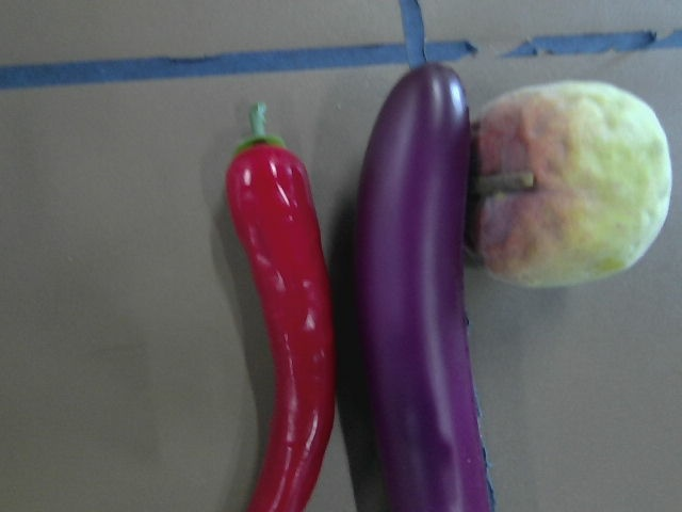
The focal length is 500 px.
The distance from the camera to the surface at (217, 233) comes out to 20 cm.
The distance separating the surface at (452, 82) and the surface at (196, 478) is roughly 18 cm.
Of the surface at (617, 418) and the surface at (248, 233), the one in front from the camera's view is the surface at (248, 233).
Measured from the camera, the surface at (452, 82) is 18 cm away.
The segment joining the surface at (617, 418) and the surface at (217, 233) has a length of 20 cm.
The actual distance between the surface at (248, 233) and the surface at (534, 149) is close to 10 cm.
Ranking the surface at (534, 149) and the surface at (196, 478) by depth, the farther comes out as the surface at (196, 478).
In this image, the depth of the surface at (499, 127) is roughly 18 cm.
